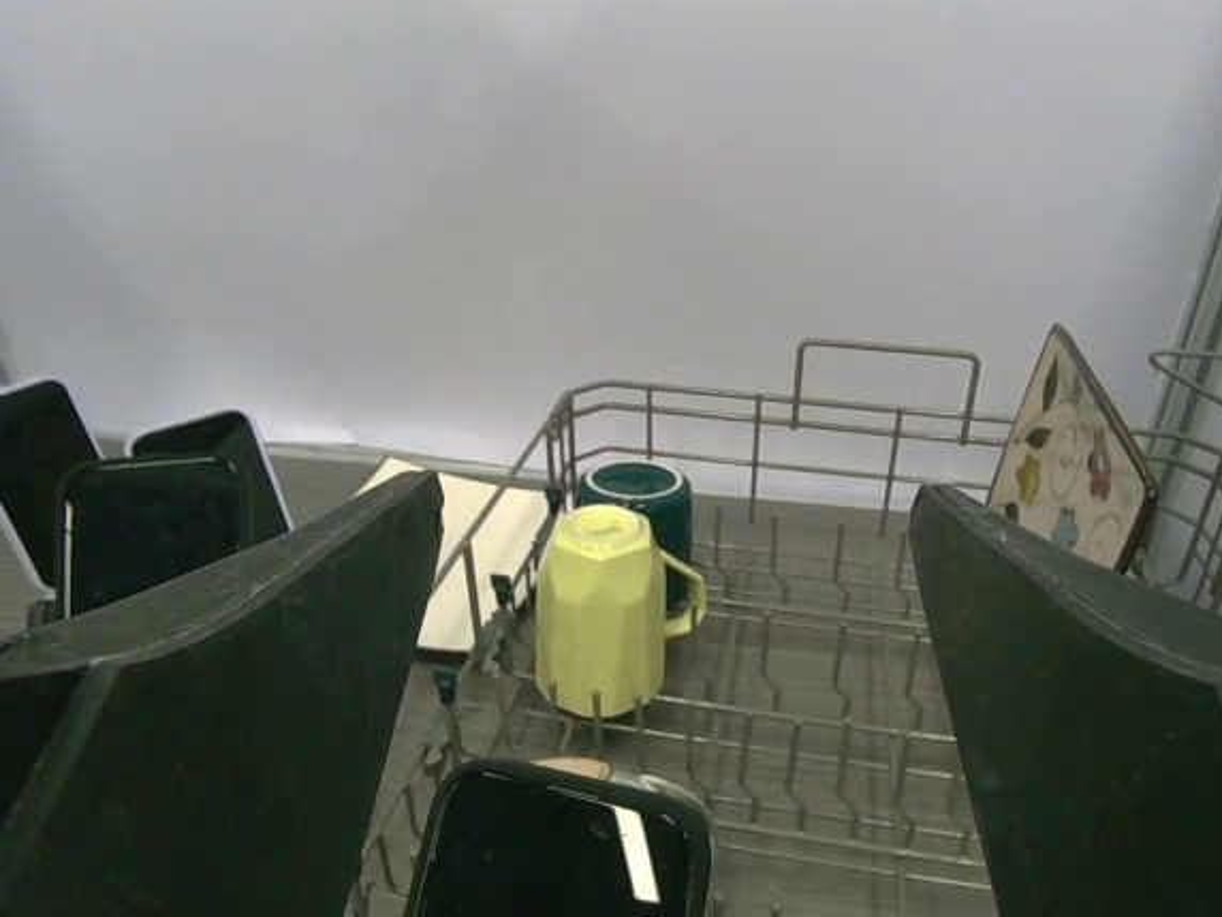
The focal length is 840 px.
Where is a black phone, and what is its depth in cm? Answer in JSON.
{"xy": [528, 841], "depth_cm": 21.5}
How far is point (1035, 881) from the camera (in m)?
0.096
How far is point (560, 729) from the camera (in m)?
0.546
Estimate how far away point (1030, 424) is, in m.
0.565
